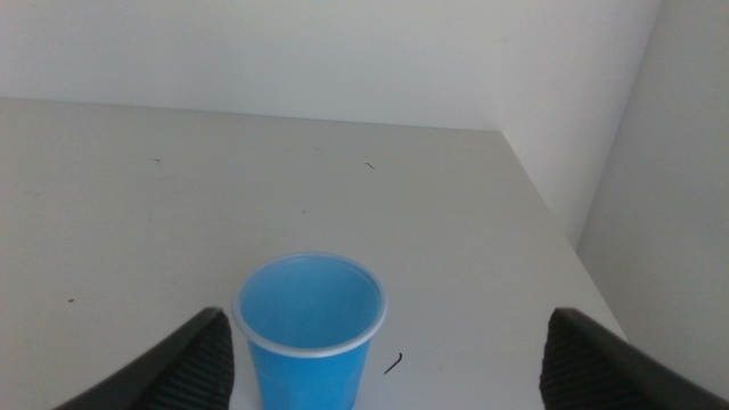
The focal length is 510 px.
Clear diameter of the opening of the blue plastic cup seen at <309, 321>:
63 mm
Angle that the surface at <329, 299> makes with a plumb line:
6°
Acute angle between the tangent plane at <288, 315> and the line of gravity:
6°
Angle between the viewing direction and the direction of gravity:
59°
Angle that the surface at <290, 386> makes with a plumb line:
10°
